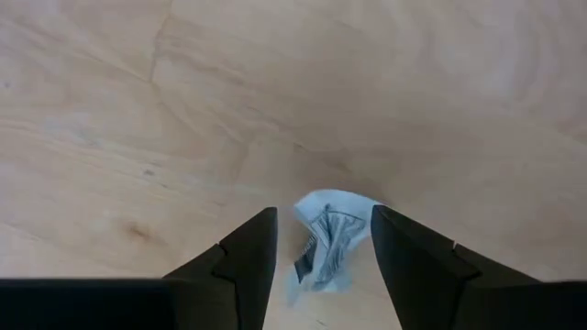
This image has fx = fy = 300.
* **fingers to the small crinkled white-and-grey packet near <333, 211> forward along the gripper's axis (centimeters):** 1.0
